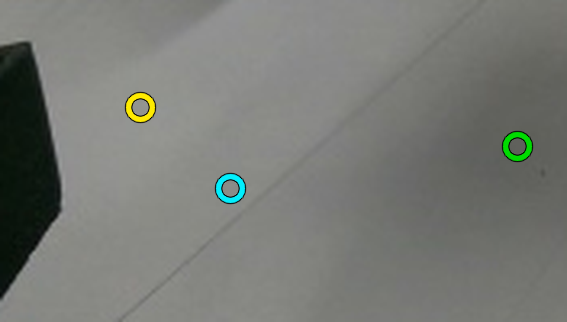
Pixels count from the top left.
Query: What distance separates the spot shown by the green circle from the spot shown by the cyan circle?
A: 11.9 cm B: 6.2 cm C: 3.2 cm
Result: A
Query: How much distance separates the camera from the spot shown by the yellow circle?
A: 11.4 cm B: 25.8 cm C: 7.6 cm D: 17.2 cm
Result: B
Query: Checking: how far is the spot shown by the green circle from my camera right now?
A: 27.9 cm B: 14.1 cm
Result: A
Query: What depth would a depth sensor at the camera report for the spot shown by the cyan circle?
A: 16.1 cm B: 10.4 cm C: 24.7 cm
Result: C
